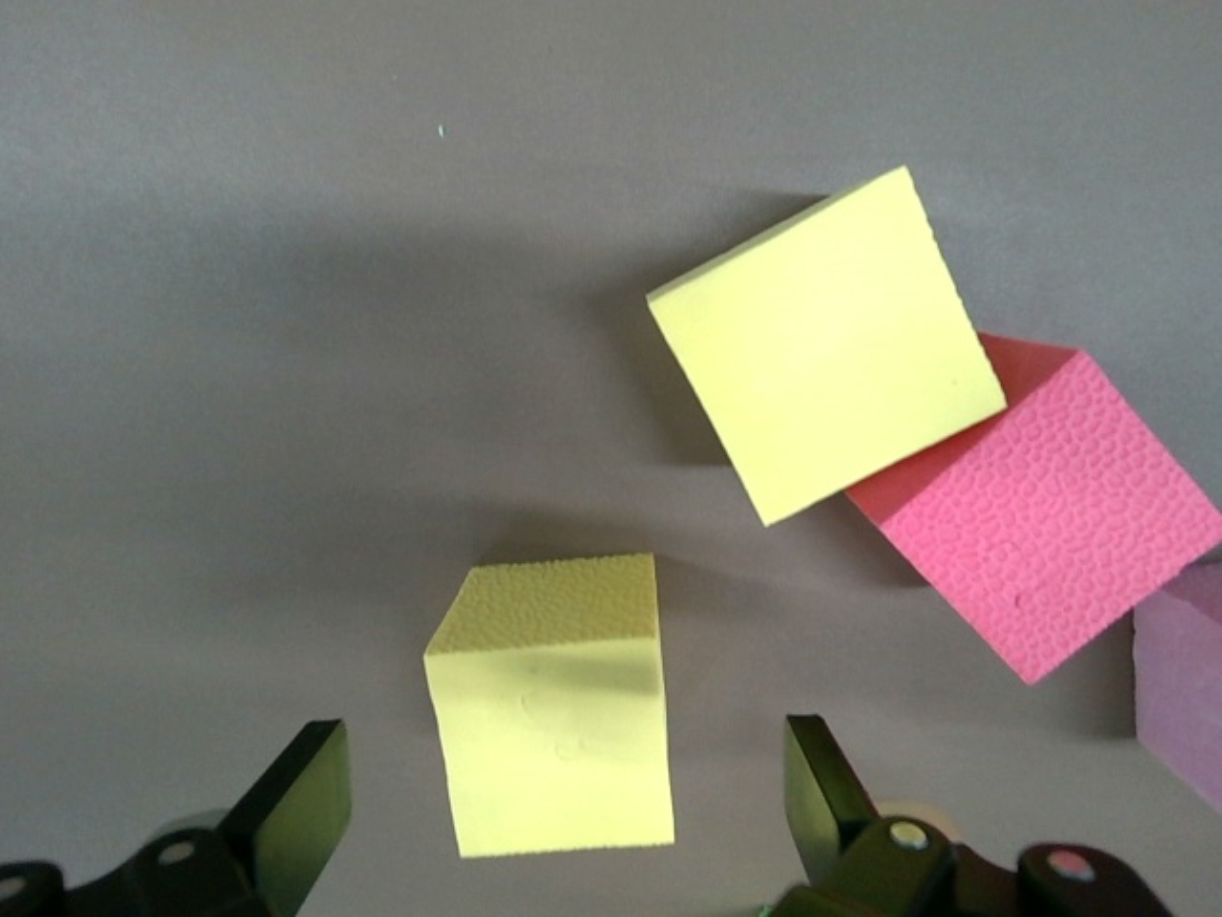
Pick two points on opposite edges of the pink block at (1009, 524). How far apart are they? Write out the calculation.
True size ~ 6.0 cm
Opposite edges: (939, 592), (1131, 408)
Size in the image = sqrt((1131 - 939)**2 + (592 - 408)**2) = 266 px
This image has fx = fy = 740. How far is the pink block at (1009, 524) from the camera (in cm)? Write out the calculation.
Distance = focal length * true size / size in the image = 740 * 6.0 / 266 = 16.7 cm
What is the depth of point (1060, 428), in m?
0.169
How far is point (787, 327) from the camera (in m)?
0.168
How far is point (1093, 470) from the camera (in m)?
0.171
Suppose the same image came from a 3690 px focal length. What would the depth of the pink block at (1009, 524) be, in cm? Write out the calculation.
Distance = focal length * true size / size in the image = 3690 * 6.0 / 266 = 83.2 cm
